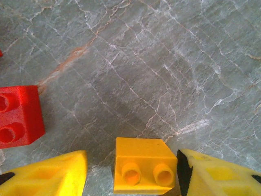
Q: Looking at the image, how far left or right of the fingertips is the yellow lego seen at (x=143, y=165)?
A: Right by 0.007 meters.
